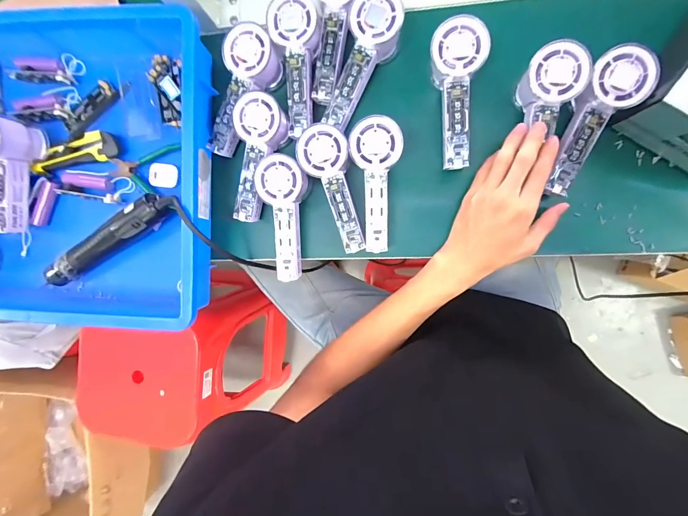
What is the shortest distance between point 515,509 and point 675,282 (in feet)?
3.495

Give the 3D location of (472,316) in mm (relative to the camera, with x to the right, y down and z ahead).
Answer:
(180, 83, 469)

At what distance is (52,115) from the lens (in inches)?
18.58

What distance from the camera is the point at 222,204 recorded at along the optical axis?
45.5 cm

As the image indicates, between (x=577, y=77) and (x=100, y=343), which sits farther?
(x=100, y=343)

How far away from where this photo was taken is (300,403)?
1.195 ft

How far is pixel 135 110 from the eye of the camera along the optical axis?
44.4 cm

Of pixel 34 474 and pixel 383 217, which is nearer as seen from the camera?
pixel 383 217

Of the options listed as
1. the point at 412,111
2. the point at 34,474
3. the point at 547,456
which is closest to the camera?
the point at 547,456

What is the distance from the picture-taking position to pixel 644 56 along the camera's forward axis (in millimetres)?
320

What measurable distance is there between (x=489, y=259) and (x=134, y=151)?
0.475 metres

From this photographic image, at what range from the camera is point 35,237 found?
49.6cm

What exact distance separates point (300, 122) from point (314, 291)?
1.032ft

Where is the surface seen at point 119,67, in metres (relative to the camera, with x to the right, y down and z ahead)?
(-0.290, -0.247, 0.432)

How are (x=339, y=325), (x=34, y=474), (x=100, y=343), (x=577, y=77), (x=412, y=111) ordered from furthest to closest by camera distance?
(x=34, y=474), (x=100, y=343), (x=339, y=325), (x=412, y=111), (x=577, y=77)

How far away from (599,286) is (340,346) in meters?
1.053

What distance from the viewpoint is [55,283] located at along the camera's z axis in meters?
0.462

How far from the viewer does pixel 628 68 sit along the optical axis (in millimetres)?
324

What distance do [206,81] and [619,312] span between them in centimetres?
132.0

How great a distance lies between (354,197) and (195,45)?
248 mm

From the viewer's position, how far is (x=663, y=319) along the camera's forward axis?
1.065 meters

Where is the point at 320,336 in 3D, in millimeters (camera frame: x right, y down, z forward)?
(-43, 145, 617)

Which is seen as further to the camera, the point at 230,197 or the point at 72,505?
the point at 72,505
